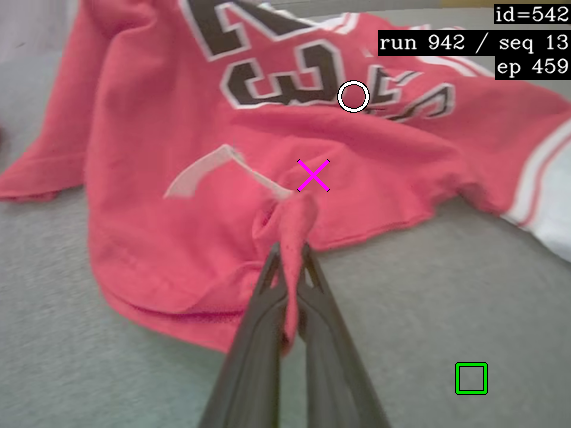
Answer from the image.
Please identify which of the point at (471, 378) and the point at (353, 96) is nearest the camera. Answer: point at (471, 378)
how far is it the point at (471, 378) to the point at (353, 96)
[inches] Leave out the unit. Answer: 6.9
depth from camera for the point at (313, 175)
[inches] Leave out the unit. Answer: 6.6
